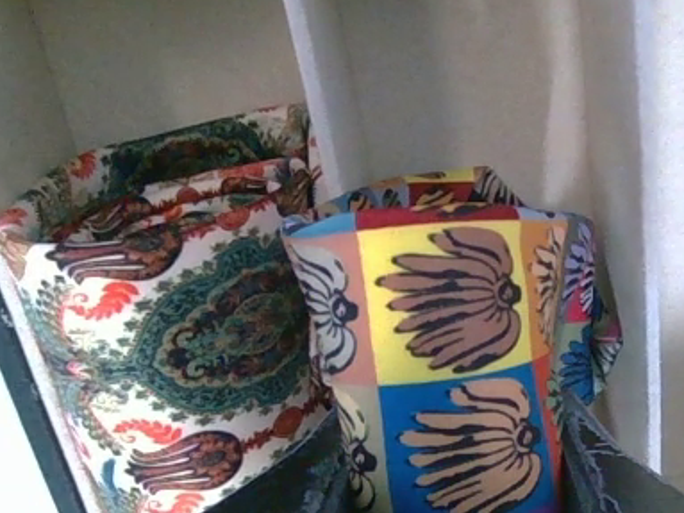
Tell me how far into the scene the spot at pixel (495, 470) sits, measured from the camera. Measure in cm. No need to be exact. Leave out the unit.
Answer: 10
how far between the spot at pixel (354, 435) and the spot at pixel (70, 215)
Measure in cm. No need to be exact. Leave out the unit.
Answer: 9
how about the spot at pixel (358, 512), is it farther than 4.3 cm from the camera
Answer: yes
is the spot at pixel (177, 485) closer than 9.5 cm to the camera
Answer: no
